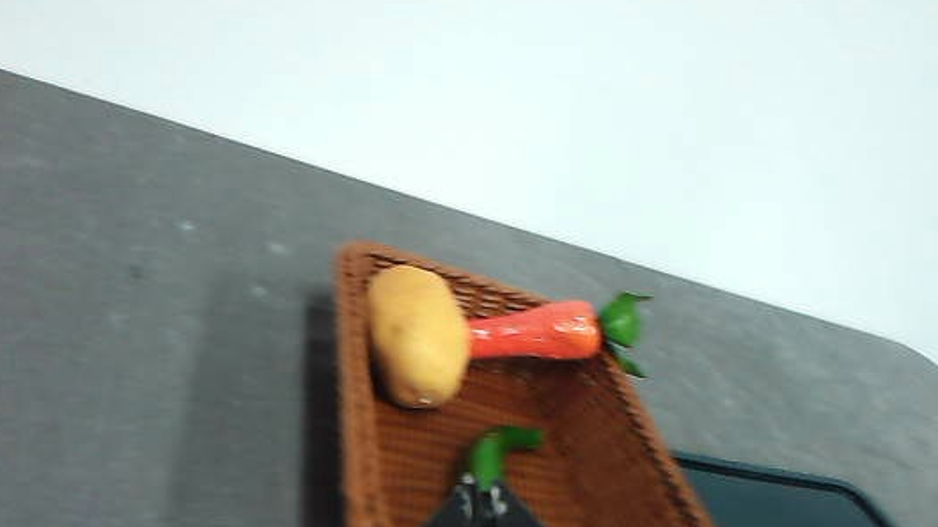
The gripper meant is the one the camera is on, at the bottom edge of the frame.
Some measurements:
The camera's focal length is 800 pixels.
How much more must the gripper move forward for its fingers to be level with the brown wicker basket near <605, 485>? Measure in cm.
28.8 cm
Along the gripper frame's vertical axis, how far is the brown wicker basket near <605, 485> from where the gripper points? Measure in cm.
16.4 cm down
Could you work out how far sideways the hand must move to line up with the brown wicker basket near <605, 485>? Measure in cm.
7.0 cm right
